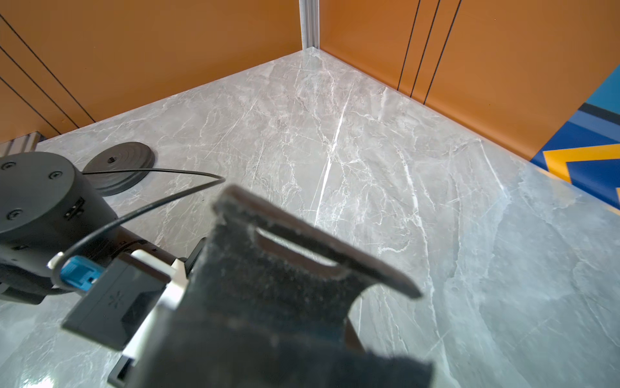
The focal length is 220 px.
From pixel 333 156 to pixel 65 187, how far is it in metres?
0.31

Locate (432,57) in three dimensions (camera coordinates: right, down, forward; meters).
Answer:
(0.246, -0.233, 0.411)

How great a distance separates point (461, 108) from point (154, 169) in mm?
564

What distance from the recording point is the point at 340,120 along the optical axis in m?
0.42

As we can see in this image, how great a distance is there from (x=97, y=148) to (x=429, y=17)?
66.5 cm

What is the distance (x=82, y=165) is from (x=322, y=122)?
0.45 meters

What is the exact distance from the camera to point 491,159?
1.087ft

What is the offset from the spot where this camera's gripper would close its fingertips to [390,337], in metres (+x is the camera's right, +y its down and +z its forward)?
(0.083, 0.081, 0.112)

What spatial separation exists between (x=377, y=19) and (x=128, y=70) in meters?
0.57

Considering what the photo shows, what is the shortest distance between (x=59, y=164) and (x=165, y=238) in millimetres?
175

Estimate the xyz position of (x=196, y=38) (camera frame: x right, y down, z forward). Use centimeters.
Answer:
(-26.3, -34.7, 53.6)

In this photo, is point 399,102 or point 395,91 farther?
point 395,91

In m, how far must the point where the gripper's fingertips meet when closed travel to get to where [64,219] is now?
0.15

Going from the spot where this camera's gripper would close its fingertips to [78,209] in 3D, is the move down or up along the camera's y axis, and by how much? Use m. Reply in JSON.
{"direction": "up", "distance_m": 0.039}

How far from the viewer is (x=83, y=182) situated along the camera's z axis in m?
0.14

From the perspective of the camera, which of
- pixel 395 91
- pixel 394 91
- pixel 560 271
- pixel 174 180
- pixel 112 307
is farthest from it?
pixel 395 91

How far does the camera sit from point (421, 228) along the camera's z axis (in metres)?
0.27

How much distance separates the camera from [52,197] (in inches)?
4.93

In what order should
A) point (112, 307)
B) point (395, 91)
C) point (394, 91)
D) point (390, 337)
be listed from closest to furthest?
point (112, 307) → point (390, 337) → point (394, 91) → point (395, 91)

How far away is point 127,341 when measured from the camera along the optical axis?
3.48 inches

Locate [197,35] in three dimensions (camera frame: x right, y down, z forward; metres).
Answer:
(-0.261, -0.352, 0.533)

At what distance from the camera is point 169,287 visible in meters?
0.10

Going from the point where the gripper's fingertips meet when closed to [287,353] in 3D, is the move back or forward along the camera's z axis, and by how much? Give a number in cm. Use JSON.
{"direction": "back", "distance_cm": 4.4}

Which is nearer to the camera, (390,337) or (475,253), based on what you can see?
(390,337)

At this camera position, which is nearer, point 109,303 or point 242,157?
point 109,303

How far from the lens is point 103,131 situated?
0.46 m

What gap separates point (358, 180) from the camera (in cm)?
32.8
